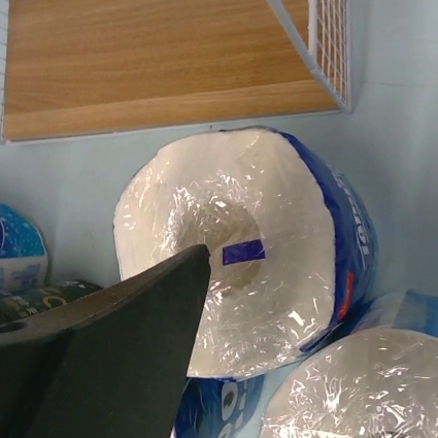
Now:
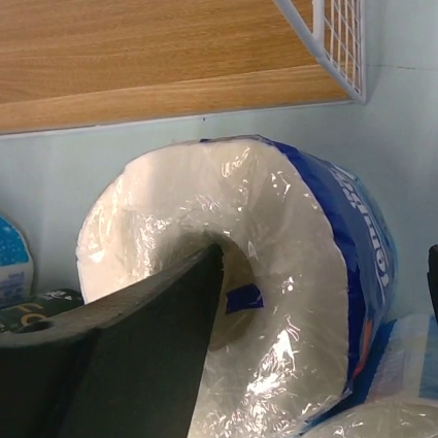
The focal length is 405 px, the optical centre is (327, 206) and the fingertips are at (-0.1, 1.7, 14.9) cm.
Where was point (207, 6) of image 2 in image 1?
[217, 31]
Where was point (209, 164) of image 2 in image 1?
[227, 147]
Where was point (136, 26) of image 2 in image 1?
[154, 47]
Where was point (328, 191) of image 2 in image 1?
[320, 170]
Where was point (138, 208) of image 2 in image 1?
[168, 183]
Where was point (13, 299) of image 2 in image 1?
[31, 287]
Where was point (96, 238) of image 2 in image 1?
[130, 209]
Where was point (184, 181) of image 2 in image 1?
[206, 161]
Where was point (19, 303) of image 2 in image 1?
[39, 287]
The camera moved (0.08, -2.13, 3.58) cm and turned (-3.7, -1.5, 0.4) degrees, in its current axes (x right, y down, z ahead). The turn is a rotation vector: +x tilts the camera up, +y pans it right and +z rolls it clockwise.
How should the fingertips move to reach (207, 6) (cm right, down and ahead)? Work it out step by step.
In image 1: (217, 31)
Lens distortion: small
Corrected for the turn = (217, 31) rotated by (3.7, 1.5, -0.4) degrees = (224, 1)
Disparity in x = 224 - 207 = 17 px
Pixels from centre = 224 - 327 = -103 px
Depth = (focal length · move right - pixels from centre · move ahead) / disparity = (405 · 0.08 - (-103) · 3.58) / 17 = (32.4 - (-368.74)) / 17 = 401.14 / 17 = 23.6 cm
Right of the camera ≈ -7.1 cm
Down from the camera ≈ -11.8 cm
From the fingertips = (right, down, depth) - fingertips = (-7.1, -11.8, 23.6) - (-0.1, 1.7, 14.9) = (-7.0, -13.5, 8.7) cm
Would closing now pinch that exact spot? no
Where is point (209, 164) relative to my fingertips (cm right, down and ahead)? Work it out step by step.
In image 1: (227, 147)
Lens distortion: small
Corrected for the turn = (227, 147) rotated by (3.7, 1.5, -0.4) degrees = (237, 121)
Disparity in y = 121 - 164 = -43 px
Pixels from centre = 121 - 206 = -85 px
Depth = (focal length · move down - pixels from centre · move ahead) / disparity = (405 · (-2.13) - (-85) · 3.58) / (-43) = (-862.65 - (-304.3)) / (-43) = -558.35 / (-43) = 13.0 cm
Right of the camera = (x - centre x) · depth / focal length = (209 - 327) · 13.0 / 405 = -3.8 cm
Down from the camera = (y - centre y) · depth / focal length = (164 - 206) · 13.0 / 405 = -1.3 cm
From the fingertips = (right, down, depth) - fingertips = (-3.8, -1.3, 13.0) - (-0.1, 1.7, 14.9) = (-3.7, -3.0, -1.9) cm
Would closing now pinch that exact spot? no
